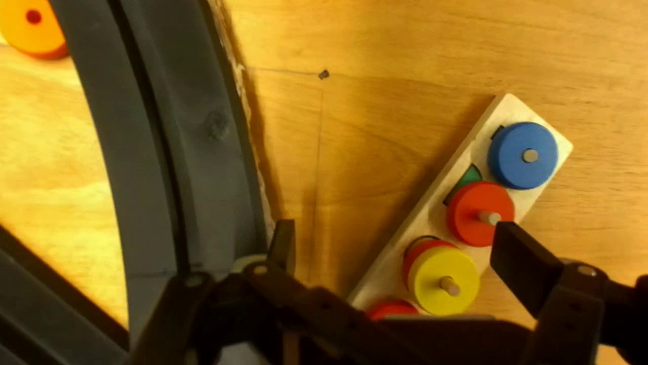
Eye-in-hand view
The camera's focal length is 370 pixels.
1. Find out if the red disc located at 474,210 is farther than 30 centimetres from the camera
No
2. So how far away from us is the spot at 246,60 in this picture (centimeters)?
Around 20.5 centimetres.
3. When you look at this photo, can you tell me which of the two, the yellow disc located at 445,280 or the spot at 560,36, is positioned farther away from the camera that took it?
The spot at 560,36 is farther.
